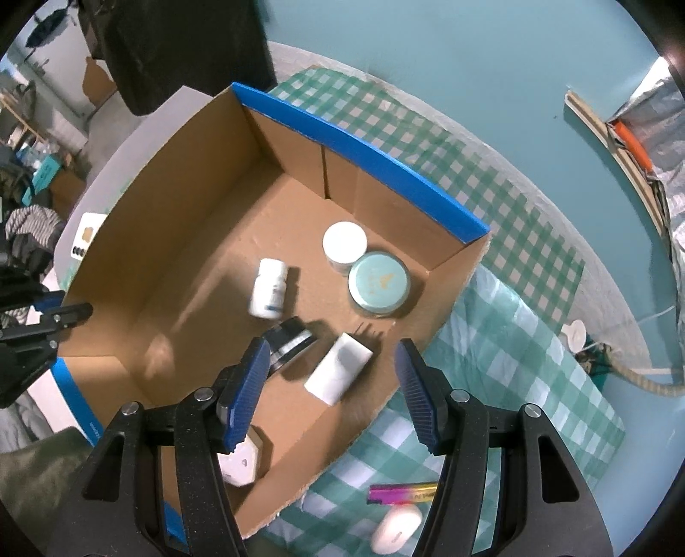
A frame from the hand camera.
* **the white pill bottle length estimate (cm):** 5.1
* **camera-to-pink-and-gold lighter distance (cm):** 18.4
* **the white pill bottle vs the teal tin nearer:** teal tin
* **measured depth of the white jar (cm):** 18.6
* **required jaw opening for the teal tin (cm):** 4.2
